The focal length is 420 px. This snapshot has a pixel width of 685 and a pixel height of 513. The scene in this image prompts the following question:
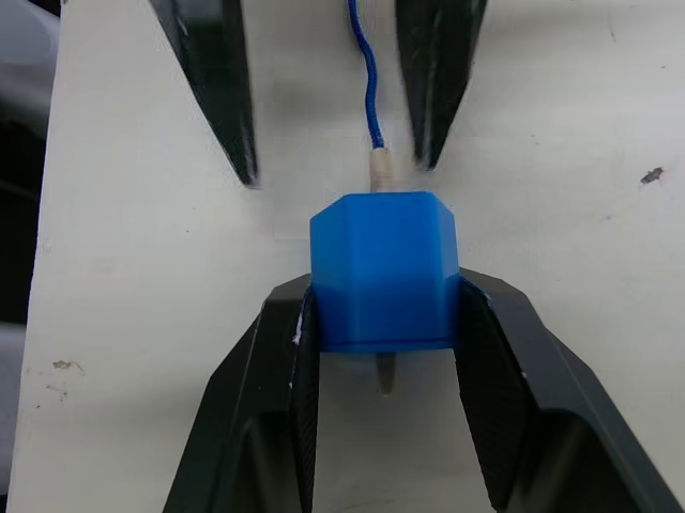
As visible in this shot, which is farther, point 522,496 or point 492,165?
point 492,165

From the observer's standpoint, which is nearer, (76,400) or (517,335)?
(517,335)

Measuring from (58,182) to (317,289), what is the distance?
0.249ft

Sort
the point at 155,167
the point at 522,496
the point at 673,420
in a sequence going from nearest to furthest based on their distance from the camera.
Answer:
the point at 522,496, the point at 673,420, the point at 155,167

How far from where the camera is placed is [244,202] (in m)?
0.106

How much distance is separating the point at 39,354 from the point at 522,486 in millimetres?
101

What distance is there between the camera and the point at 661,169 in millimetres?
108

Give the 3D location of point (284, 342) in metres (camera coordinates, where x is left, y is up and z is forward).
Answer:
(0.009, -0.014, 0.067)

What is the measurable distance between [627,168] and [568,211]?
22 millimetres

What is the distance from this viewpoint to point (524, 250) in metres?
0.100

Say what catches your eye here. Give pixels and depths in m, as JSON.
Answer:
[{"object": "blue block", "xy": [383, 269], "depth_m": 0.077}]

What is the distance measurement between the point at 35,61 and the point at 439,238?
0.364 m

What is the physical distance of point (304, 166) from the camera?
0.356 ft

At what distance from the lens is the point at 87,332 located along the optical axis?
0.095 metres

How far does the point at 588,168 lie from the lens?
0.108 metres

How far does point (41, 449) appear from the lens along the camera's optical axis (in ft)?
0.285

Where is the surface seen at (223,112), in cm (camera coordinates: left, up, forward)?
(2.4, 2.8, 8.2)

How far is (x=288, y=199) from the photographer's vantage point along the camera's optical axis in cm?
10.6
